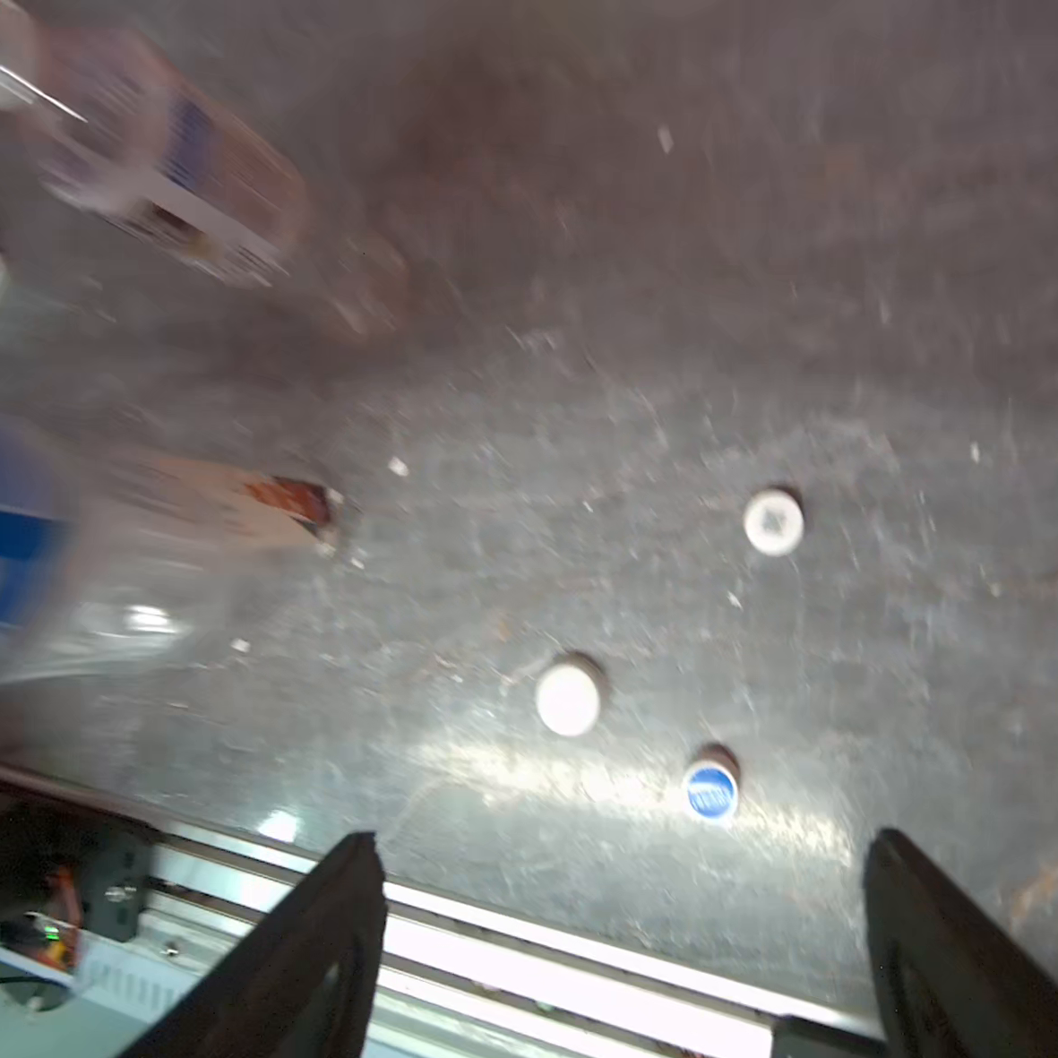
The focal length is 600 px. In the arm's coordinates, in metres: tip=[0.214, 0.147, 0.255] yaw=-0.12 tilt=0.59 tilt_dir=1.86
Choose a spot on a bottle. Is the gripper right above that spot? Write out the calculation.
Bottle: at (138, 150)
Spot straight below the gripper: (732, 661)
Error right in the picture ~ -0.198 m
Error up in the picture ~ 0.185 m
Picture right, in the arm's axes = (cos(yaw), sin(yaw)) = (cos(-0.12), sin(-0.12)) = (0.993, -0.120)
Picture up, in the arm's axes = (-sin(yaw), cos(yaw)) = (0.120, 0.993)
Move = error right * picture right + error up * picture up = -0.198 * (0.993, -0.120) + 0.185 * (0.120, 0.993) = (-0.174, 0.207) m
Target = tip + move = (0.214, 0.147) + (-0.174, 0.207) = (0.040, 0.354) m
Distance to move = sqrt((-0.174)**2 + 0.207**2) = 0.270 m
Lined up (within 0.02 m)? 0.270 >= 0.02, so no
